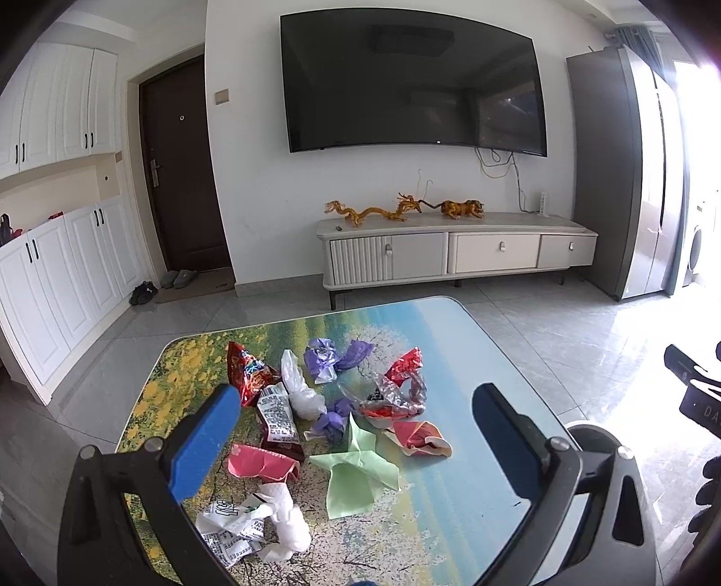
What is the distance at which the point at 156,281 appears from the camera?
2.011m

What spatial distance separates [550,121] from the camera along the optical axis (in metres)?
1.217

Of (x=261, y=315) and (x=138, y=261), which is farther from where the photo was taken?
(x=138, y=261)

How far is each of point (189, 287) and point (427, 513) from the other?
7.345ft

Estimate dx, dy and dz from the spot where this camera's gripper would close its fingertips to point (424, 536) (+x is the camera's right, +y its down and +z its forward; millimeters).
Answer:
(59, 168, 42)

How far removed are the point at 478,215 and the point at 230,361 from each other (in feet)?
4.780

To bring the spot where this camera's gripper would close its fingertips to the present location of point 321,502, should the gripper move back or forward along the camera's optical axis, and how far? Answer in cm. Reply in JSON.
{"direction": "forward", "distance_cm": 8.1}

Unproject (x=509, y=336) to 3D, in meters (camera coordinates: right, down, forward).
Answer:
(0.692, 0.145, 1.116)

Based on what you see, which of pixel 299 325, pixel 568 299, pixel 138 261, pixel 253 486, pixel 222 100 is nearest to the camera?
pixel 253 486

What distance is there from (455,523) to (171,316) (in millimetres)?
1933

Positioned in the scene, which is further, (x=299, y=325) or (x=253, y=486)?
(x=299, y=325)

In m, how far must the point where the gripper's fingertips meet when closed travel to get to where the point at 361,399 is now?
0.217

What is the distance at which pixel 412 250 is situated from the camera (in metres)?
1.310

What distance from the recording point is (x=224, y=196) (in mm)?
1387

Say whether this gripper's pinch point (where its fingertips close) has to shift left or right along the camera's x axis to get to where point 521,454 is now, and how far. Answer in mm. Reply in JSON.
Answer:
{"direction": "right", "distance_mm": 49}

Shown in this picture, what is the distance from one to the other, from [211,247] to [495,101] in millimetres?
2345

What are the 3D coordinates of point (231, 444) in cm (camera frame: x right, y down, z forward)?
(-14.7, 16.5, 27.1)

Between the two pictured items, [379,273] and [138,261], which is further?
[138,261]

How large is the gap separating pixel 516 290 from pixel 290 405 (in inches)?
62.10

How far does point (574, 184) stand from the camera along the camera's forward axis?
4.692 ft

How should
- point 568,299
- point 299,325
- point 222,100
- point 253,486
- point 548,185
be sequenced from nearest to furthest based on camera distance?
1. point 253,486
2. point 299,325
3. point 222,100
4. point 568,299
5. point 548,185

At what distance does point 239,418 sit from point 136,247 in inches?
94.42

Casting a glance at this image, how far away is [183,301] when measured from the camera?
173.4 centimetres

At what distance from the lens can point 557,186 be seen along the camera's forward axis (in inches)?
57.04

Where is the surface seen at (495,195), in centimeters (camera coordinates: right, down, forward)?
(86.5, -67.7, 148.4)

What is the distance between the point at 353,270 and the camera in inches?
52.71

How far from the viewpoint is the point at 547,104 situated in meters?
1.159
